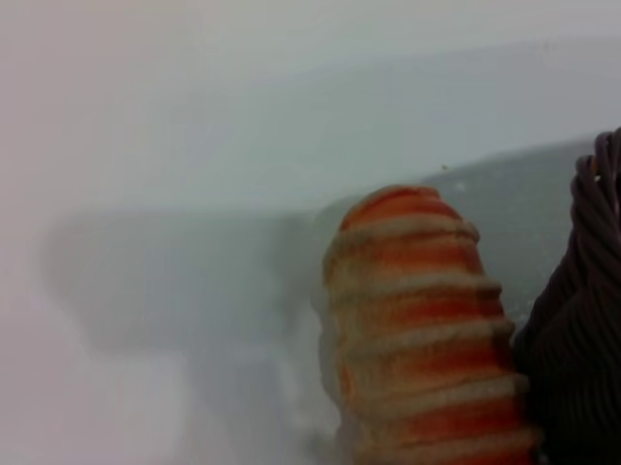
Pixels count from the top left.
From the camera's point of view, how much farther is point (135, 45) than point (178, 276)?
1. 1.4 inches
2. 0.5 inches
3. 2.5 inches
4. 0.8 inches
1.

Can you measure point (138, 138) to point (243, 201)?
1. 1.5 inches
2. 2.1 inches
2.

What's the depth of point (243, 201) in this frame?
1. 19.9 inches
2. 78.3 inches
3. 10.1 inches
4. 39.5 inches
3.

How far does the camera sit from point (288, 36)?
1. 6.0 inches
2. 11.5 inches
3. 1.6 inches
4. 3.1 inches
2.

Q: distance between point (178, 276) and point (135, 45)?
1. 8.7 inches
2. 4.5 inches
2.

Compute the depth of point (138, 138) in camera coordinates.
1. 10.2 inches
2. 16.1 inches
1.

